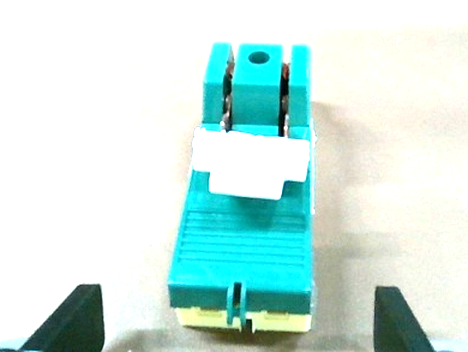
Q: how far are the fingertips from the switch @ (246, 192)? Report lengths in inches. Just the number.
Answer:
2.0
